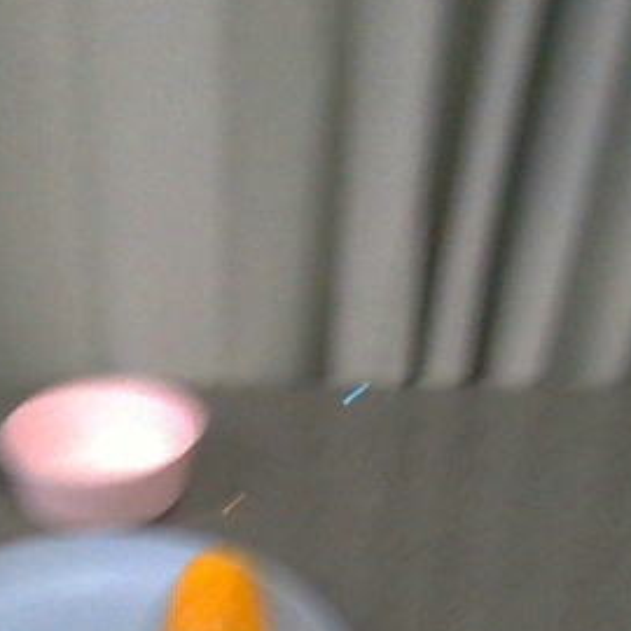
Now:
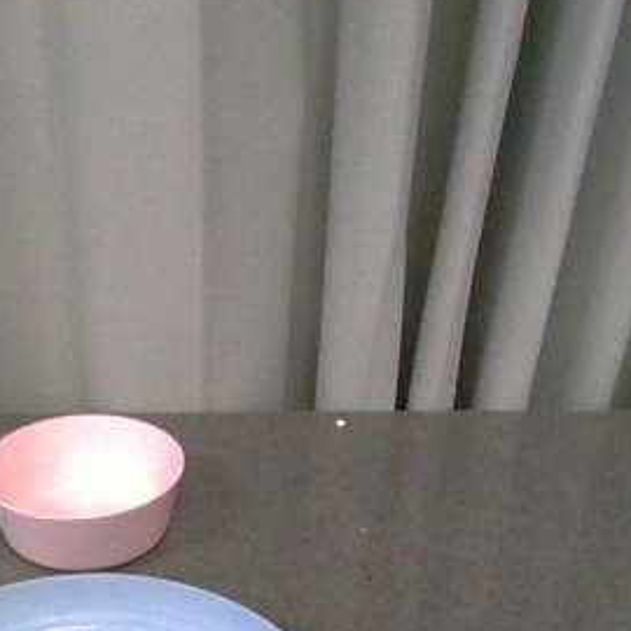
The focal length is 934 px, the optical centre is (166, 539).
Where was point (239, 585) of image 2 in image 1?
[253, 547]
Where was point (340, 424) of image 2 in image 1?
[355, 395]
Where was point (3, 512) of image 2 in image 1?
[23, 476]
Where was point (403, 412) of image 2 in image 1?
[415, 385]
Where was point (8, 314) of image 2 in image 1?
[28, 285]
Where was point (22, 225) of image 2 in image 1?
[43, 197]
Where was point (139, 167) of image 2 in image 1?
[158, 139]
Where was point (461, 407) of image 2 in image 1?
[475, 381]
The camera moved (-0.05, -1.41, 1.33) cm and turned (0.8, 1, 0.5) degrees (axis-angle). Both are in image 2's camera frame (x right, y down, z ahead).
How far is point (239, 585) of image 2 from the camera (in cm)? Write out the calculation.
Same point in image 1: (253, 547)
Lens distortion: small
With the camera's turn undone = (253, 547) rotated by (-0.8, -1, -0.5) degrees = (237, 559)
Shift in y = 559 - 585 = -26 px
Pixels from centre = 559 - 539 = 20 px
Depth = (focal length × move down - pixels from centre × move ahead) / shift = (934 × (-1.41) - 20 × 1.33) / (-26) = (-1316.94 - 26.6) / (-26) = -1343.54 / (-26) = 51.7 cm
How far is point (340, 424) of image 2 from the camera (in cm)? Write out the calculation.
Same point in image 1: (355, 395)
Lens distortion: small
With the camera's turn undone = (355, 395) rotated by (-0.8, -1, -0.5) degrees = (337, 407)
Shift in y = 407 - 424 = -17 px
Pixels from centre = 407 - 539 = -132 px
Depth = (focal length × move down - pixels from centre × move ahead) / shift = (934 × (-1.41) - (-132) × 1.33) / (-17) = (-1316.94 - (-175.56)) / (-17) = -1141.38 / (-17) = 67.1 cm
